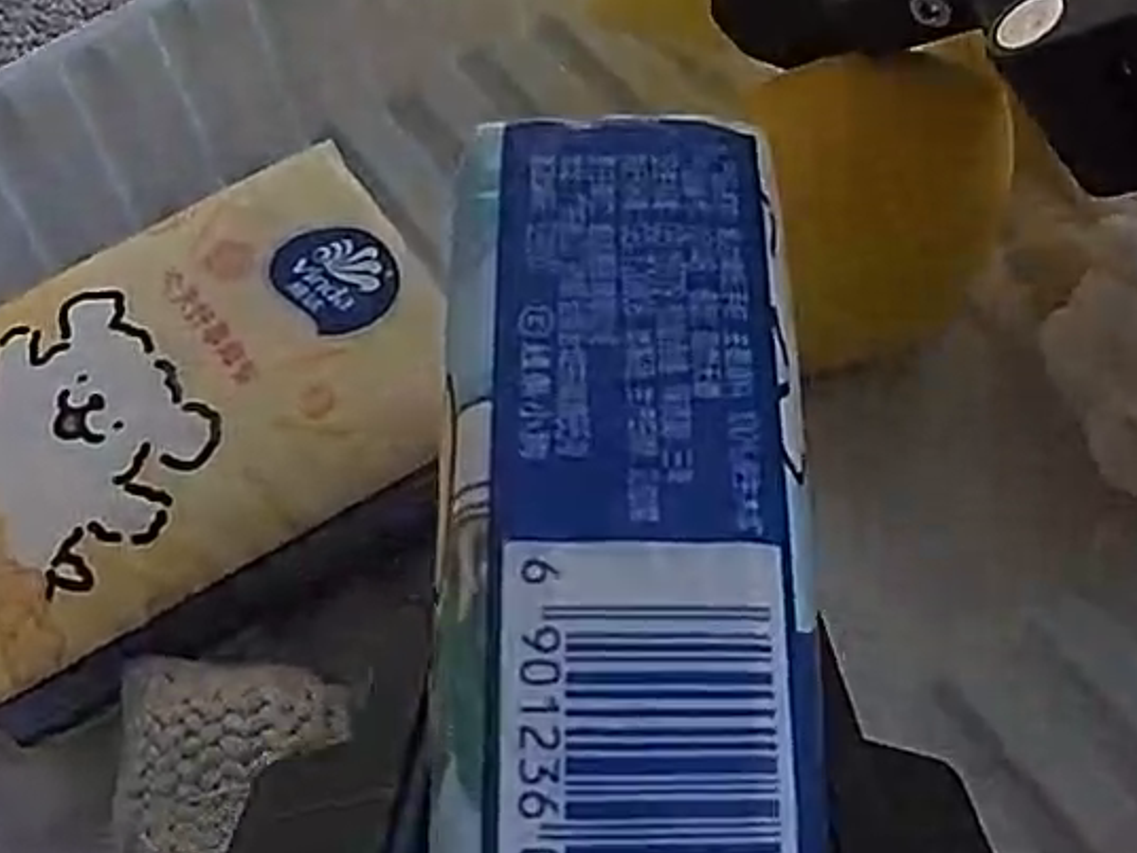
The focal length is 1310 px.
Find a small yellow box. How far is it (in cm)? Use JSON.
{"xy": [94, 470], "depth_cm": 14.3}
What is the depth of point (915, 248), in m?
0.162
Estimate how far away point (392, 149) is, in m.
0.206
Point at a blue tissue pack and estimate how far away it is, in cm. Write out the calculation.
Position in the image: (623, 663)
Endpoints: (435, 644), (816, 644)
Apparent size = 816 − 435 = 381 px
Real size ≈ 2.4 cm
Depth = focal length × real size ÷ apparent size = 1310 × 2.4 ÷ 381 = 8.3 cm
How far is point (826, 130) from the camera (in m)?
0.160
